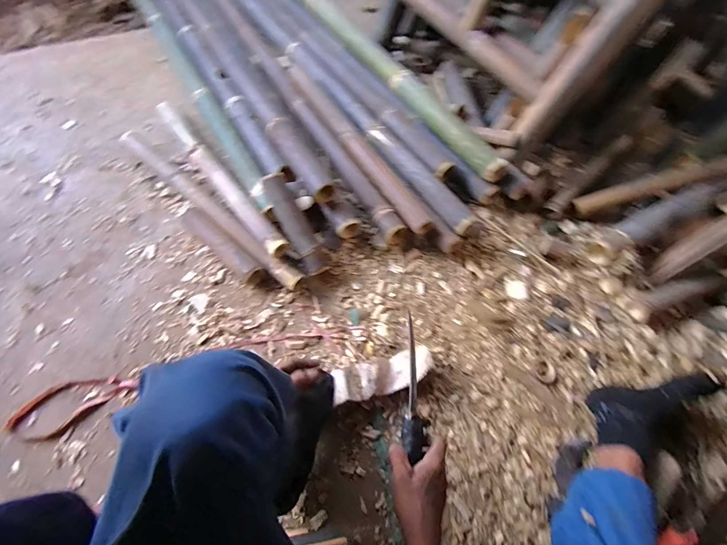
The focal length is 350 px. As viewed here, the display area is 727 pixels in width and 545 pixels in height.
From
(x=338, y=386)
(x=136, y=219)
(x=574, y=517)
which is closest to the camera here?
(x=574, y=517)

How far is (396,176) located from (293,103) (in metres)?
0.382

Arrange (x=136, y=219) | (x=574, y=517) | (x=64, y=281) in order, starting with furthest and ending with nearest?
(x=136, y=219) > (x=64, y=281) > (x=574, y=517)

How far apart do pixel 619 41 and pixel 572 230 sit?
424mm

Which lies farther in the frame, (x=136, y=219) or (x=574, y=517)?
(x=136, y=219)

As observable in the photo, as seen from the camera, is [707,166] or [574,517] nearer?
[574,517]

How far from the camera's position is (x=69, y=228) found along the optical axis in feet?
2.741

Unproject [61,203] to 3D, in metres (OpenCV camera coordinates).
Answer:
(-0.731, -0.167, 0.854)

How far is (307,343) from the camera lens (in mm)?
763

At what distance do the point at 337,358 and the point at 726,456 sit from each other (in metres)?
0.787

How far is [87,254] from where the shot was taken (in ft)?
2.658

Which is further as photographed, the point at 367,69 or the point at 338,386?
the point at 367,69

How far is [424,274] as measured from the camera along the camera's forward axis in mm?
860

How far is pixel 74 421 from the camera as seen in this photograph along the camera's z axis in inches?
25.52

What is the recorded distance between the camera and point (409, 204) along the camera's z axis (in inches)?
33.95

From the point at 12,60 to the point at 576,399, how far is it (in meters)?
1.812

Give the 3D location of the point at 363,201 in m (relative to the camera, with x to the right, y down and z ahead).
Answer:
(-0.001, -0.183, 0.913)

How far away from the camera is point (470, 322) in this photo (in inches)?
31.79

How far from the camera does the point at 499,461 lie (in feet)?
2.252

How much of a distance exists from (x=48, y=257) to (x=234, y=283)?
0.416 meters

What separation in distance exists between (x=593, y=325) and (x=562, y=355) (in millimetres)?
114

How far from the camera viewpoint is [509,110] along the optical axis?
98.8 cm

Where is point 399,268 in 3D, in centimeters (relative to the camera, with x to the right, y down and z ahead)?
(8.7, -0.9, 86.3)
